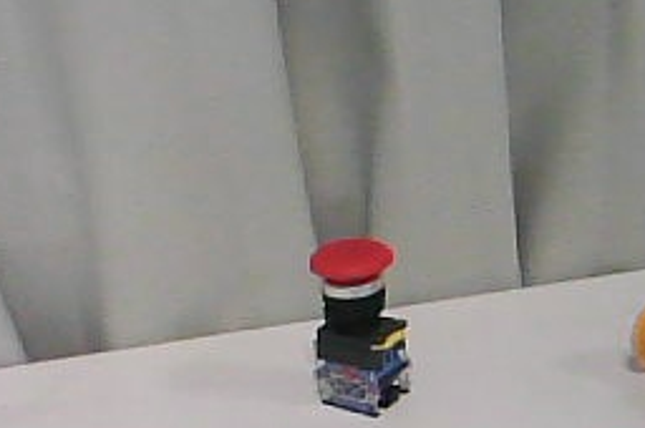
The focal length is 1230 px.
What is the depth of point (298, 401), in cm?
59.4
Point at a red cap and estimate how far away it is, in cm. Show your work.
Location: (346, 260)
Edges: (311, 261), (394, 261)
Span in pixels = 394 − 311 = 83 px
True span ≈ 3.7 cm
Distance from the camera = focal length × true span ÷ span in pixels = 1230 × 3.7 ÷ 83 = 54.8 cm
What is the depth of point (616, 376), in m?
0.569
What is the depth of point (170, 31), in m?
0.601
